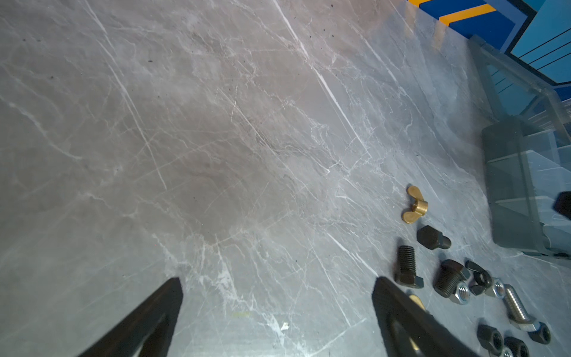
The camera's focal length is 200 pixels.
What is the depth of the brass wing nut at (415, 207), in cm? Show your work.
Real size ≈ 4.5 cm
Edge pixels: (412, 223), (419, 189)
Size in the image = √((419 - 412)² + (223 - 189)²) = 35 px
Distance = focal length × real size / size in the image = 200 × 4.5 / 35 = 25.7 cm
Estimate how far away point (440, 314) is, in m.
0.242
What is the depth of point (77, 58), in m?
0.172
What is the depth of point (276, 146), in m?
0.217
